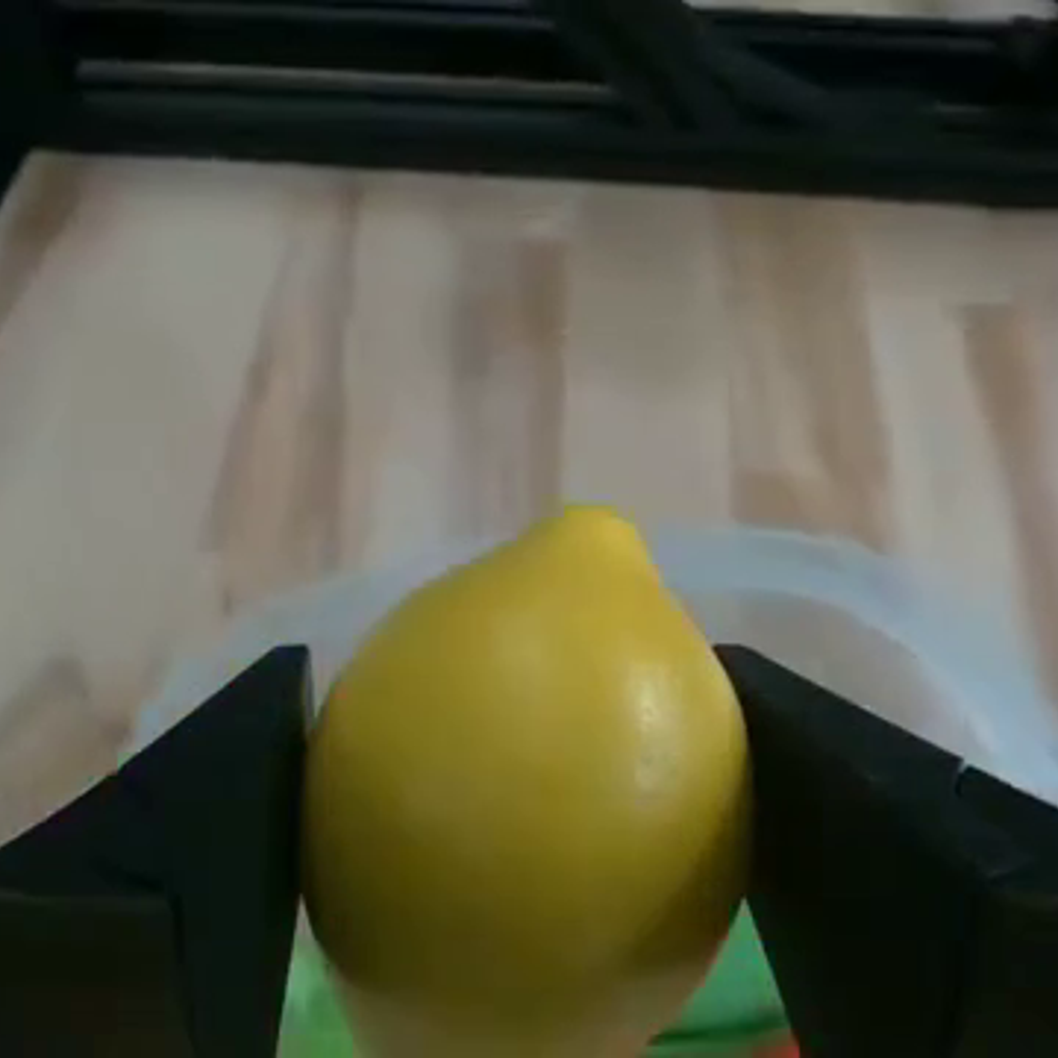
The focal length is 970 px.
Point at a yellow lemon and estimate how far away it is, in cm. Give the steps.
Position in the image: (527, 792)
Opposite edges: (307, 783), (747, 783)
Size in pixels = 747 − 307 = 440 px
Actual size ≈ 4.0 cm
Distance = focal length × actual size ÷ size in pixels = 970 × 4.0 ÷ 440 = 8.8 cm
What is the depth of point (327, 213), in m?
0.305
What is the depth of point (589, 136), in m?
0.303
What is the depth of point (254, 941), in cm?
8.1
